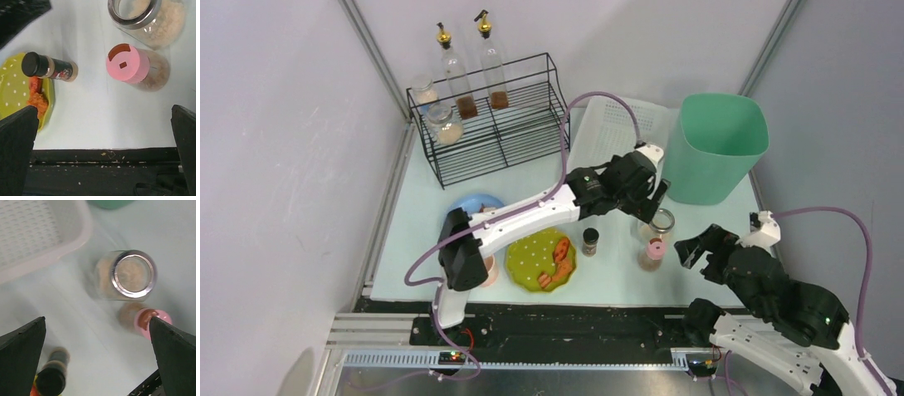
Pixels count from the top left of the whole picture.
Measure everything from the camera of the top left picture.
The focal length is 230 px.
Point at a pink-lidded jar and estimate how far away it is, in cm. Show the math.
Position in the image: (128, 62)
Endpoints: (130, 84), (145, 50)
Apparent span = √((145 - 130)² + (84 - 50)²) = 37 px
Real span ≈ 4.8 cm
Depth = focal length × real span / apparent span = 230 × 4.8 / 37 = 29.8 cm
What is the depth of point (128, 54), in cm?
27.8
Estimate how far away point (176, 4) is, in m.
0.332
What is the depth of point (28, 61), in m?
0.370
